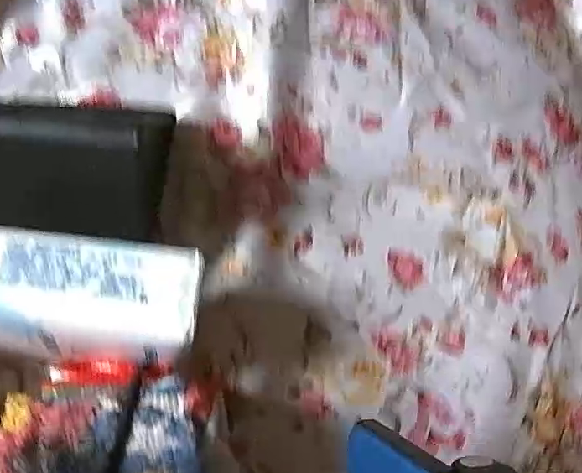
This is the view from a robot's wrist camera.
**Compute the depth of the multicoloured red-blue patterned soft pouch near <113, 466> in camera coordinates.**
14.6 centimetres.

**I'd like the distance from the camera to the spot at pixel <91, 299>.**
16.9 centimetres.

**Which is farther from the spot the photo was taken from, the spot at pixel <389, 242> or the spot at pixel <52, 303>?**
The spot at pixel <389, 242>.

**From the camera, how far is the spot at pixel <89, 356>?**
18.0 centimetres.

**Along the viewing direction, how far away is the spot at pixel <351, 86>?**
26.6 centimetres.

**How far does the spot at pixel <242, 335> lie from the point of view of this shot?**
21.3 centimetres.

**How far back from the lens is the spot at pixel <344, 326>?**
22.7 centimetres.

